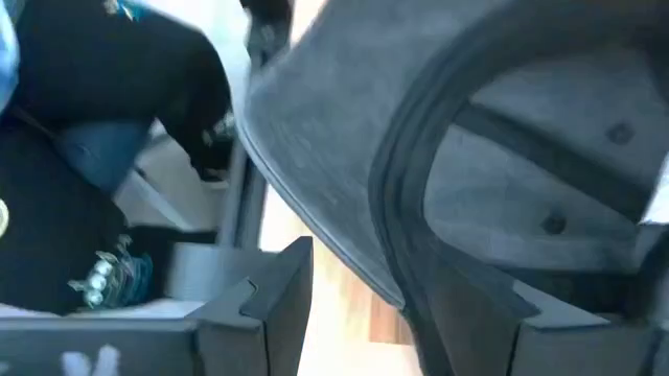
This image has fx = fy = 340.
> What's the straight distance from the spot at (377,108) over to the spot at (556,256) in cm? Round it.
10 cm
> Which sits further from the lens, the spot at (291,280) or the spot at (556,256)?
the spot at (556,256)
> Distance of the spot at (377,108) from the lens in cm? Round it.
16 cm
